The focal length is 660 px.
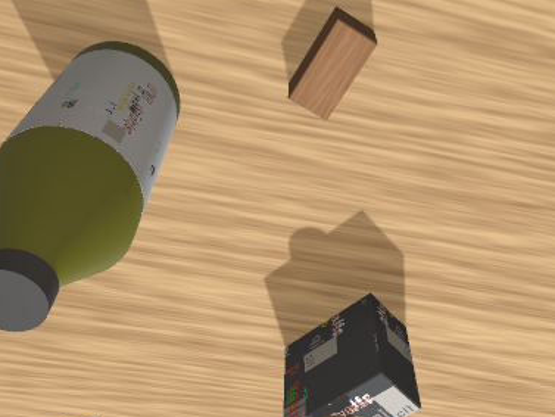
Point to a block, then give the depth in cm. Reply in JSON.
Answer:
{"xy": [331, 64], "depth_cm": 37.3}

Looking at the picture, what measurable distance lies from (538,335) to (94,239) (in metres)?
0.38

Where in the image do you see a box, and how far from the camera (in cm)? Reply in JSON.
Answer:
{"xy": [351, 373], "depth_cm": 44.2}

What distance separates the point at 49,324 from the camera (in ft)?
1.70

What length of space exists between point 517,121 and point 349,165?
112mm

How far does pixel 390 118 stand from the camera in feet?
1.37

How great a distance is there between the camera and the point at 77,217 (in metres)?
0.28

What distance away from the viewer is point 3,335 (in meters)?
0.52

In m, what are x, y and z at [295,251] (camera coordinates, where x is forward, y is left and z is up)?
(0.474, -0.013, -0.031)

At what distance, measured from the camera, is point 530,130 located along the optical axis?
1.370ft

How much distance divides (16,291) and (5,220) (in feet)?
0.11

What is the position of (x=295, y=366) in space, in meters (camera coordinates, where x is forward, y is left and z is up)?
(0.495, -0.014, -0.120)

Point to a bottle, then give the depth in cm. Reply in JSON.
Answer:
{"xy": [69, 183], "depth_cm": 27.9}

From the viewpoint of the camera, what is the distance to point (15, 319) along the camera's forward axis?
256mm

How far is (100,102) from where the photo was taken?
1.077 ft

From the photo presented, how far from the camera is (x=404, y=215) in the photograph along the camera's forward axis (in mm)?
455
